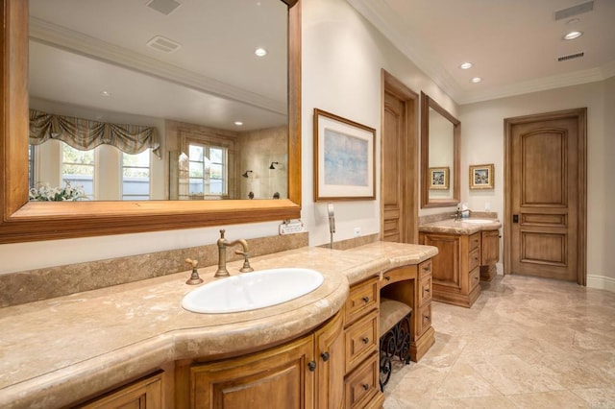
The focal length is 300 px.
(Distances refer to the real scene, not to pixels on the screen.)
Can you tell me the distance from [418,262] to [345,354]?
42.0 inches

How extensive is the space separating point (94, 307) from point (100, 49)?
94 centimetres

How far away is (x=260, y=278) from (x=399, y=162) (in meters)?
2.62

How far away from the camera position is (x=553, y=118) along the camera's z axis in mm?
4426

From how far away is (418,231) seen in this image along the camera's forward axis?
3.50 m

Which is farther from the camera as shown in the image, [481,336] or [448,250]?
[448,250]

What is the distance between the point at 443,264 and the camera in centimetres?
356

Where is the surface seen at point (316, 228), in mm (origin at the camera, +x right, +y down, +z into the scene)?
(66, 176, 2127)

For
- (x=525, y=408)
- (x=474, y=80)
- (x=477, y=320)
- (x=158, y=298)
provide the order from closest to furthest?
(x=158, y=298) → (x=525, y=408) → (x=477, y=320) → (x=474, y=80)

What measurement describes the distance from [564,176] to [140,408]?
5644 millimetres

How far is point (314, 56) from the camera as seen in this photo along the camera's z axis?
210 cm

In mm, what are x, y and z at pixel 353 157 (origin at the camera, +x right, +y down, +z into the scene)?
(380, -388, 2461)

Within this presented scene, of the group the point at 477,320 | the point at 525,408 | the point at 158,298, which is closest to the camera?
the point at 158,298

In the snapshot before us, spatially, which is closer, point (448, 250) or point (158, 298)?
point (158, 298)

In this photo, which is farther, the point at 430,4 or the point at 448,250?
the point at 448,250

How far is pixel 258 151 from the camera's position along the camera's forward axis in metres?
1.75

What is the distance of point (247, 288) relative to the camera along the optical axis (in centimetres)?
130

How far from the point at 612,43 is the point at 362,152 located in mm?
3419

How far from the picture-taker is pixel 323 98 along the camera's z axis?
218 cm

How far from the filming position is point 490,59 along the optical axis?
3766 millimetres

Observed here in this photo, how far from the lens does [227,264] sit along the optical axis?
1.51 meters

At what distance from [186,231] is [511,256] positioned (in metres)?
5.20

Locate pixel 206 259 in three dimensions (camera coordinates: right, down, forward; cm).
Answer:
(-50, 27, 146)
